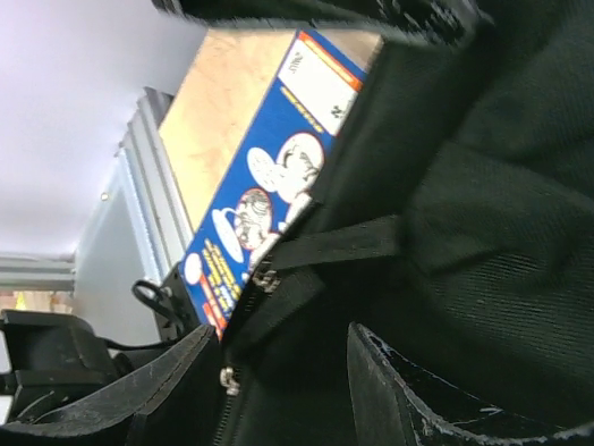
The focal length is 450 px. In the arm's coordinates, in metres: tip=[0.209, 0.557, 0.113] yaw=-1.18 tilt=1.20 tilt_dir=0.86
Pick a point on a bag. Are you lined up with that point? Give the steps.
Bag: pixel (469, 232)
Going straight down, the gripper lands at: (281, 333)
Gap right in the image ≈ 0.061 m
Gap up in the image ≈ 0.027 m
Image right, in the arm's axes = (cos(yaw), sin(yaw)) = (cos(-1.18), sin(-1.18)) = (0.381, -0.925)
Image up, in the arm's axes = (-sin(yaw), cos(yaw)) = (0.925, 0.381)
Move = gap right × image right + gap up × image up = 0.061 × (0.381, -0.925) + 0.027 × (0.925, 0.381) = (0.048, -0.046) m
Target = tip + move = (0.209, 0.557) + (0.048, -0.046) = (0.257, 0.511) m
Length of the move = √(0.048² + (-0.046)²) = 0.066 m
Lined up (within 0.02 m)? 0.066 ≥ 0.02, so no
